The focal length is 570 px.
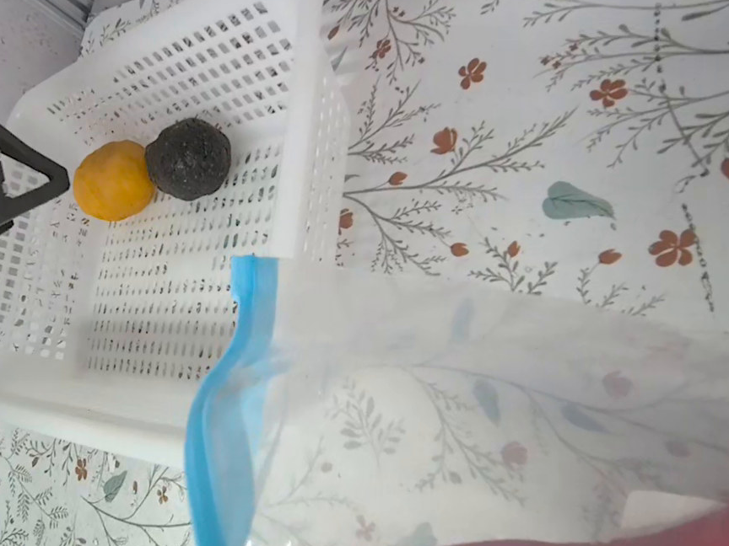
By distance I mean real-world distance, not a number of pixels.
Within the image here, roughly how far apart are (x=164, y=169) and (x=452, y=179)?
0.208 metres

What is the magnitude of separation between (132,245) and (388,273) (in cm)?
26.0

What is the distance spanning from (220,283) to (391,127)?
0.158 meters

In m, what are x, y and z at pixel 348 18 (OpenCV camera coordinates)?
(-0.017, -0.171, 0.426)

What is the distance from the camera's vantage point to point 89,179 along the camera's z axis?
438 millimetres

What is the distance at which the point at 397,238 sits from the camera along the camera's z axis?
35.7 cm

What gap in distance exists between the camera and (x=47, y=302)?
0.475m

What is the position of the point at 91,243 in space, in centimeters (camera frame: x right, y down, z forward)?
(-26.7, -2.9, 50.8)

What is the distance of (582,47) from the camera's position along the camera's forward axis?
0.337 meters

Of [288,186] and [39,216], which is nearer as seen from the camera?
[288,186]

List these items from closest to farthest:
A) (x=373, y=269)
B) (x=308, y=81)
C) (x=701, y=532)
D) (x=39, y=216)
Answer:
(x=701, y=532)
(x=308, y=81)
(x=373, y=269)
(x=39, y=216)

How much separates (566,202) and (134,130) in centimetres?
33.6

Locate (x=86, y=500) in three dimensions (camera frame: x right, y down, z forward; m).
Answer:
(-0.234, 0.181, 0.430)

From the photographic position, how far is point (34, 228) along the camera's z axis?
46.8cm

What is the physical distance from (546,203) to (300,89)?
13.6 centimetres

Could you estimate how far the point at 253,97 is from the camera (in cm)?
41.1

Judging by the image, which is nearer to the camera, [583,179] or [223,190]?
[583,179]

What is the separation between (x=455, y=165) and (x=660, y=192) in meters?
0.098

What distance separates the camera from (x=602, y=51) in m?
0.331

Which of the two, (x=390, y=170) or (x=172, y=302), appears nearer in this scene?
(x=390, y=170)

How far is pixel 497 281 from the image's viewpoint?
0.322 metres

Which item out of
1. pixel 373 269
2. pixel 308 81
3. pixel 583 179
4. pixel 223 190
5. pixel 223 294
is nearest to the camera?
pixel 308 81

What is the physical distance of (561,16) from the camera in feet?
1.140
